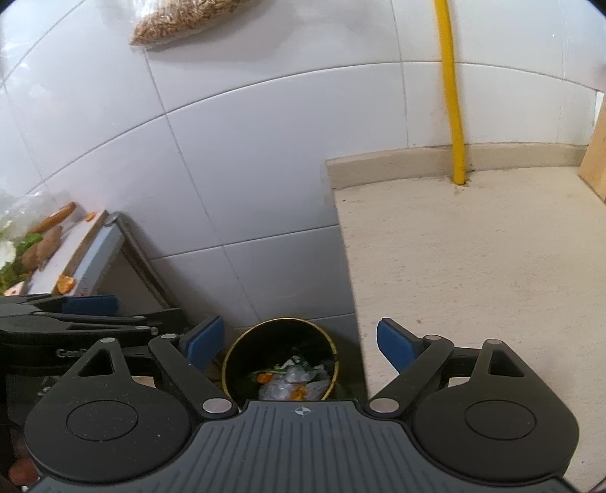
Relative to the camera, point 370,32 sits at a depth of 25.8 centimeters.
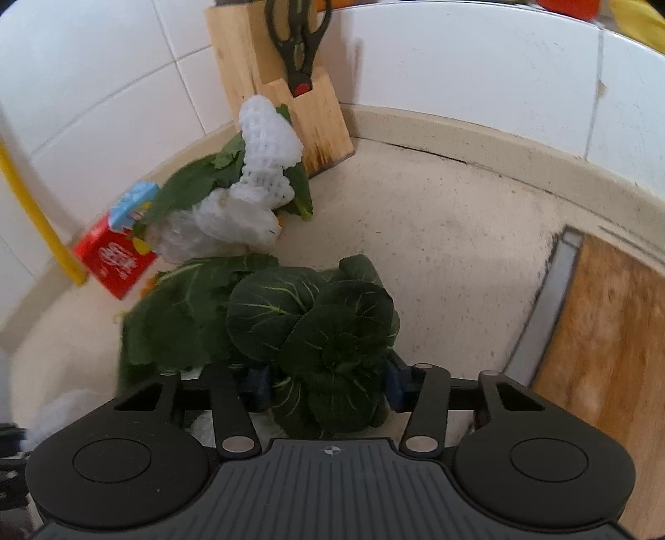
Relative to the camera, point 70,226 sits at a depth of 29.6 centimeters.
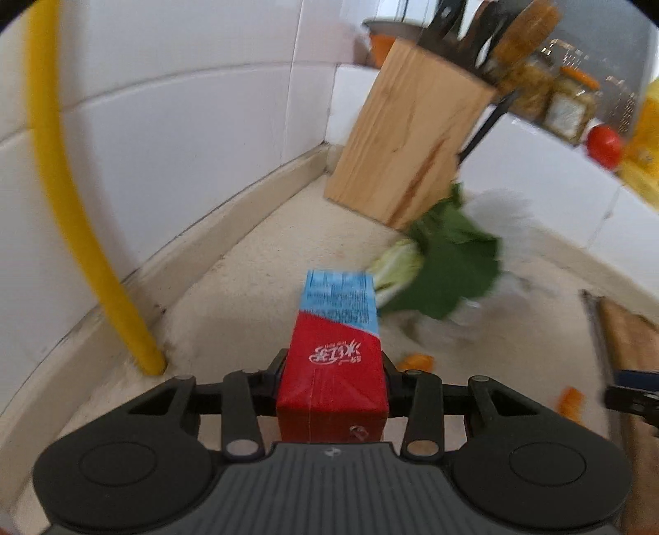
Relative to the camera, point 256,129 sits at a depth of 27.6 centimeters.
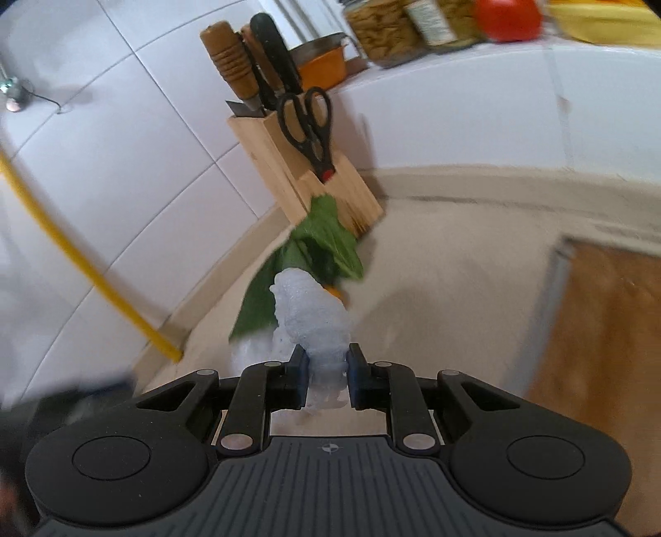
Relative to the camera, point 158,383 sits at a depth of 41.0 centimeters.
